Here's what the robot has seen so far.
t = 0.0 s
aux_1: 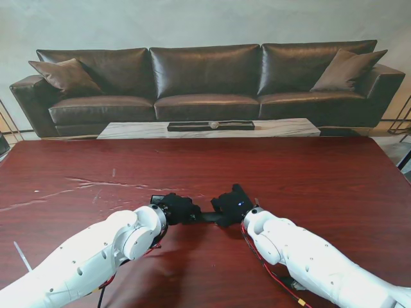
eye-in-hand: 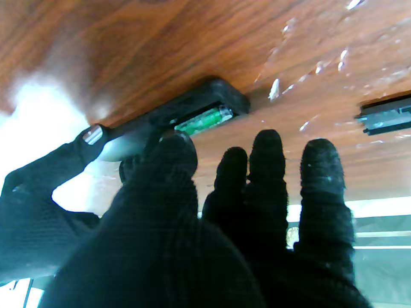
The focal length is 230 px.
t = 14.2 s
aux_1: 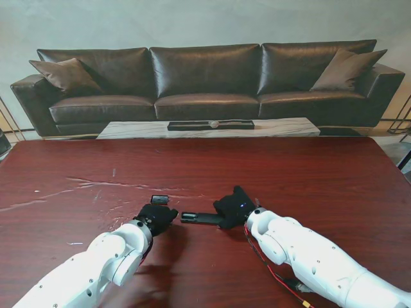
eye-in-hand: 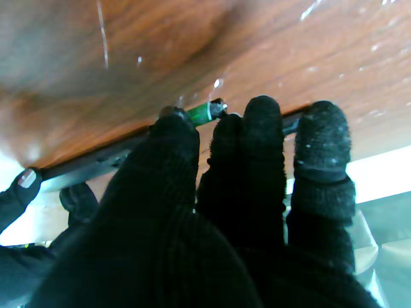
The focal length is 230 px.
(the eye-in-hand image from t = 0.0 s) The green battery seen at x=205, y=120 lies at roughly six inches from the camera.
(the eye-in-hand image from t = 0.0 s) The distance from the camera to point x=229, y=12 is four inches.
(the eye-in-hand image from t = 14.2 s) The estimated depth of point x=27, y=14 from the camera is three inches.
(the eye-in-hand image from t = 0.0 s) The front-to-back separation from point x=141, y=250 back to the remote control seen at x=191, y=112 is three inches.
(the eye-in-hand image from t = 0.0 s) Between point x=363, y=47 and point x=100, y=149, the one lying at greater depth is point x=100, y=149.
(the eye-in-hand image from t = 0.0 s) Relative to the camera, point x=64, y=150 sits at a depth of six inches.
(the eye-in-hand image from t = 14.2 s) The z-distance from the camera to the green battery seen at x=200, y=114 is five inches.
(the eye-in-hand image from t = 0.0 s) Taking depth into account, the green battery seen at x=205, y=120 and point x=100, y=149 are three inches apart.
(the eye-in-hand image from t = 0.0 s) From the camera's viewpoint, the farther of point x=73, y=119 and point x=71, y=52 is point x=73, y=119.
